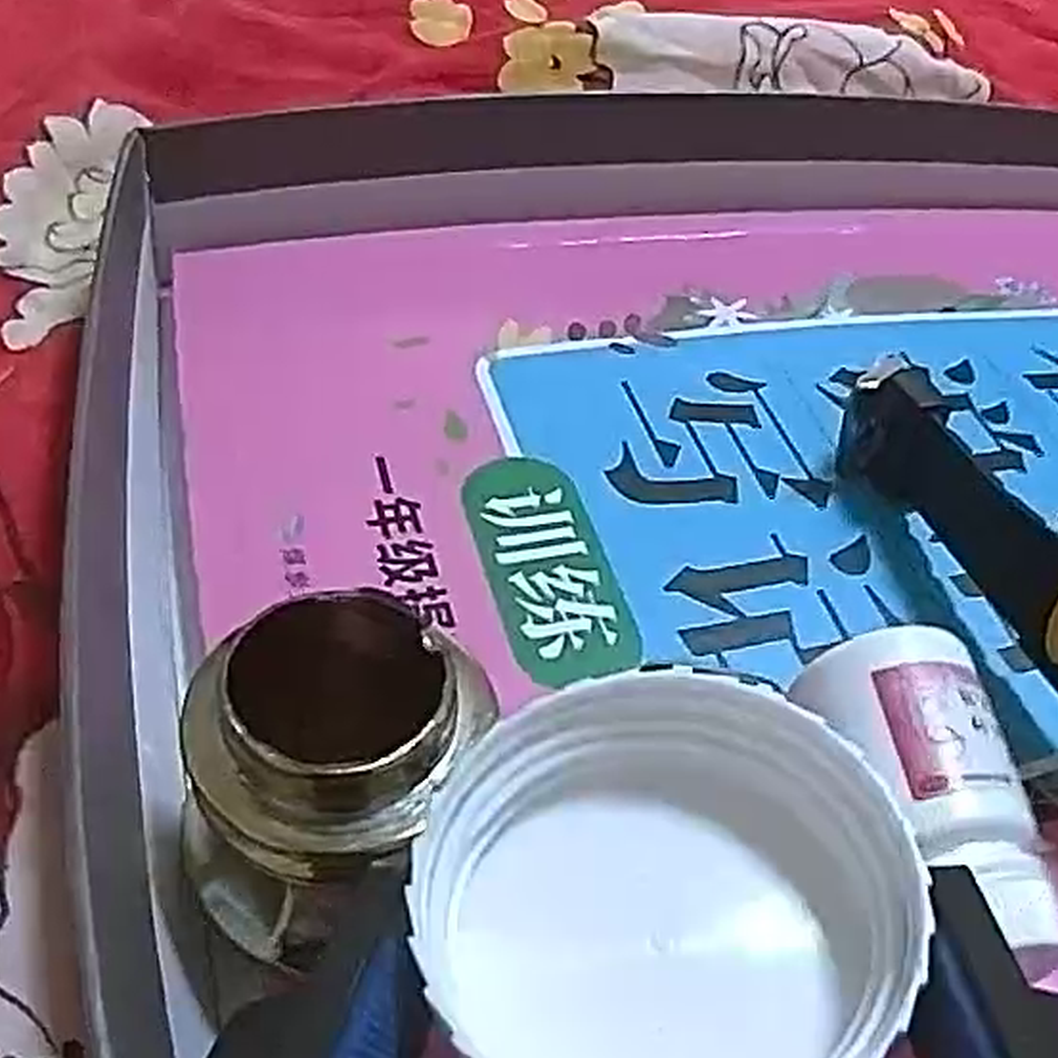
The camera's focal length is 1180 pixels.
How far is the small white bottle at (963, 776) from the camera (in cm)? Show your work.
Physical span ≈ 4.2 cm
Opposite edges: (853, 639), (1057, 892)
Apparent span = √((1057 - 853)² + (892 - 639)²) = 325 px
Depth = focal length · physical span / apparent span = 1180 · 4.2 / 325 = 15.2 cm
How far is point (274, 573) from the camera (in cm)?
17.6
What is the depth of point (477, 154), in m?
0.245
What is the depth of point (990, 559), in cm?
18.4
